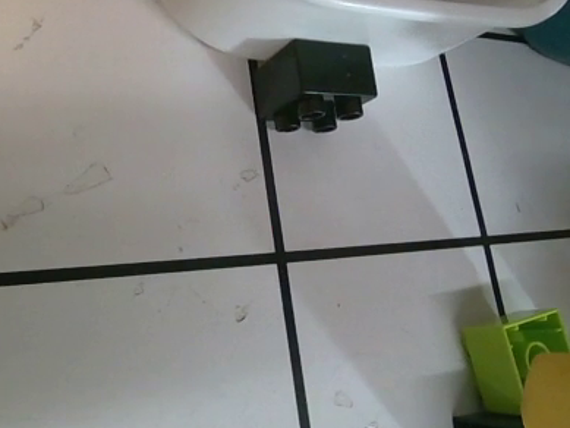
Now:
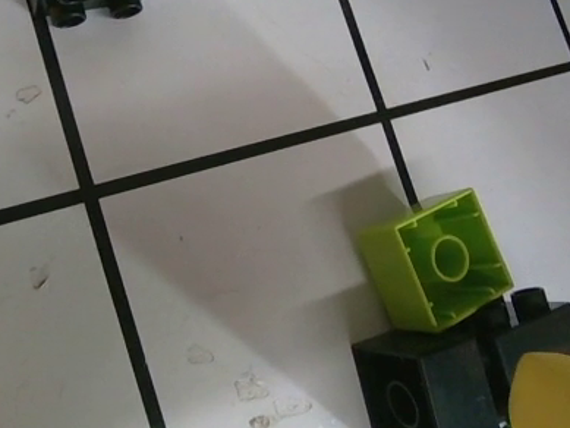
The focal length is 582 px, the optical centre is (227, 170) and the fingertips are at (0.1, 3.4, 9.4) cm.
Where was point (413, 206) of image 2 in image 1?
[502, 317]
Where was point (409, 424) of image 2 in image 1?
out of view
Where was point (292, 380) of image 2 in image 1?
out of view
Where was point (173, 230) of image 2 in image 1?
[334, 298]
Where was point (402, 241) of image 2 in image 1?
[507, 338]
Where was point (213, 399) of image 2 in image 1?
out of view
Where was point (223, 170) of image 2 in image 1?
[372, 259]
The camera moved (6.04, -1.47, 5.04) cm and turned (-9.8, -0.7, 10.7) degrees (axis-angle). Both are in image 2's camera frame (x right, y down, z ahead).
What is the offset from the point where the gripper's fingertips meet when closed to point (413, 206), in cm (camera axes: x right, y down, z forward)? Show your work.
Same point in image 1: (502, 317)
Lens distortion: small
With the camera's turn undone = (502, 317) rotated by (9.8, 0.7, -10.7) degrees = (518, 163)
Parallax in x = 518 − 413 = 105 px
Pixels from centre = 518 − 227 = 291 px
Depth = (focal length × move right − pixels from centre × move ahead) ÷ parallax = (582 × 6.04 − 291 × 5.04) ÷ 105 = (3515.28 − 1466.64) ÷ 105 = 2048.64 ÷ 105 = 19.5 cm
Right of the camera = (x − centre x) × depth ÷ focal length = (413 − 227) × 19.5 ÷ 582 = 6.2 cm
Down from the camera = (y − centre y) × depth ÷ focal length = (206 − 170) × 19.5 ÷ 582 = 1.2 cm
From the fingertips = (right, down, depth) − fingertips = (6.2, 1.2, 19.5) − (0.1, 3.4, 9.4) = (6.1, -2.2, 10.1) cm
Between the fingers? no
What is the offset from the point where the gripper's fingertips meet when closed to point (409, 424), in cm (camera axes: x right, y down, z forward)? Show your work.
Same point in image 1: out of view, so can't triangulate
Depth by eye ≈ 15.3 cm
Right of the camera = (x − centre x) × depth ÷ focal length = (409 − 227) × 15.3 ÷ 582 = 4.8 cm
Down from the camera = (y − centre y) × depth ÷ focal length = (424 − 170) × 15.3 ÷ 582 = 6.7 cm
From the fingertips = (right, down, depth) − fingertips = (4.8, 6.7, 15.3) − (0.1, 3.4, 9.4) = (4.7, 3.3, 5.9) cm
Between the fingers? no
